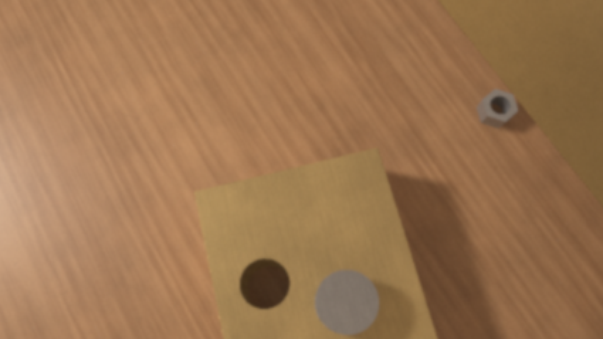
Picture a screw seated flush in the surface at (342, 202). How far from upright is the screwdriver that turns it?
0 deg

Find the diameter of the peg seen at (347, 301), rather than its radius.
0.050 m

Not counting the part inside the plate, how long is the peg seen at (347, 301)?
0.021 m

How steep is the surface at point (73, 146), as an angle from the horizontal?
0 deg

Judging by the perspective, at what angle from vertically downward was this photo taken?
20 deg

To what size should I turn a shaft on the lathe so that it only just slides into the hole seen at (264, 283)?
0.042 m

